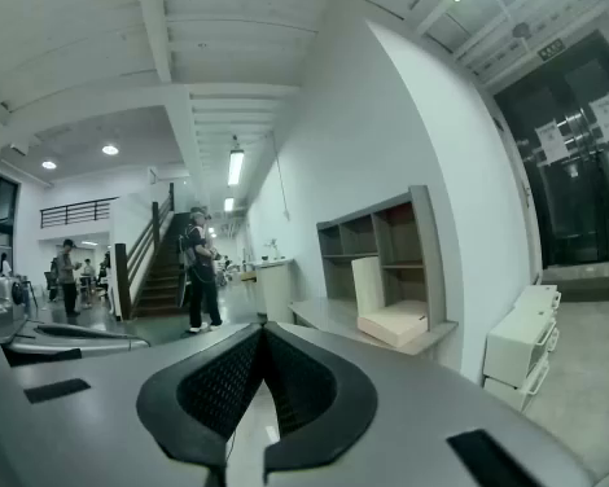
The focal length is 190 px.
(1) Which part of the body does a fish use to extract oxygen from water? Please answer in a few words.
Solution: Its gills
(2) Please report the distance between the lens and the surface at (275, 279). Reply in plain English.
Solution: Somewhere near 197 cm.
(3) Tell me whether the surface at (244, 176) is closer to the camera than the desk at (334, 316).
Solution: no
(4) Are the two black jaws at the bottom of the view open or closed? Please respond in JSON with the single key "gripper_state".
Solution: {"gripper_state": "open"}
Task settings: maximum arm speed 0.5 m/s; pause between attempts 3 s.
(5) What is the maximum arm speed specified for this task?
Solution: The maximum arm speed is 0.5 m/s.
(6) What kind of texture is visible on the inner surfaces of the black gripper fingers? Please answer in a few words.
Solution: A fine, grid-like texture
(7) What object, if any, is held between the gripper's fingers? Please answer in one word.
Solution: Nothing
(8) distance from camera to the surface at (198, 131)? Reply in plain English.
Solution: Estimated at 202 cm.
